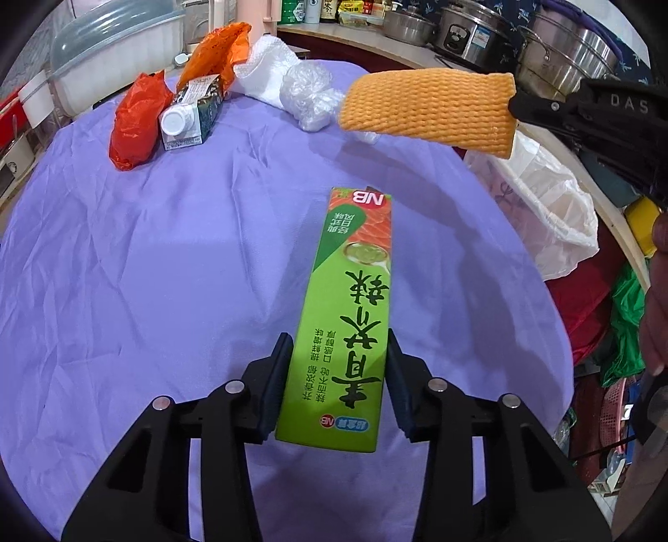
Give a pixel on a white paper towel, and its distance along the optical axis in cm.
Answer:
[263,79], 25.7 cm

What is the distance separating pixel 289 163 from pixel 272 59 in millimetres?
183

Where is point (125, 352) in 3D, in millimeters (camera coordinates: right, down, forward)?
(-130, 51, 114)

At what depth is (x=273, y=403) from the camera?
0.259ft

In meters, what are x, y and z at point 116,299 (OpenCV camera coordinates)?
(-0.150, 0.020, 0.128)

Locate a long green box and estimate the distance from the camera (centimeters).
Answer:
[351,317], 11.0 centimeters

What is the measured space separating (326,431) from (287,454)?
5.1cm

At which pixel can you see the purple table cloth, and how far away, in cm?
(167,271), 14.5 cm

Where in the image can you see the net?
(426, 111)

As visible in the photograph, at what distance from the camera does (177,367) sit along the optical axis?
0.119 meters

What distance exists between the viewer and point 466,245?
20.2 centimetres

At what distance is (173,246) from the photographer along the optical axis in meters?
0.155

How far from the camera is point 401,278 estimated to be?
0.174 meters

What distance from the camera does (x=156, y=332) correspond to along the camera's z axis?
126 millimetres

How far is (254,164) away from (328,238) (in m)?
0.123

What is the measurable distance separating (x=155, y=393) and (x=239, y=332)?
0.219 feet

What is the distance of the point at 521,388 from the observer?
14.5 cm

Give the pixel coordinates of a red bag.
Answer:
(134,125)

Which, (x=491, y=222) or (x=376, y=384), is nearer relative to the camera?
(x=376, y=384)

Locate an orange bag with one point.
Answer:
(217,50)

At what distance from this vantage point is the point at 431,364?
147 millimetres

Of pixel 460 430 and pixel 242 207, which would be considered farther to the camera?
pixel 242 207

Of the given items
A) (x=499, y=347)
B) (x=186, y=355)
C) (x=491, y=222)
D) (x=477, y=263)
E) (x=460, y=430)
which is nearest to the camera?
(x=460, y=430)
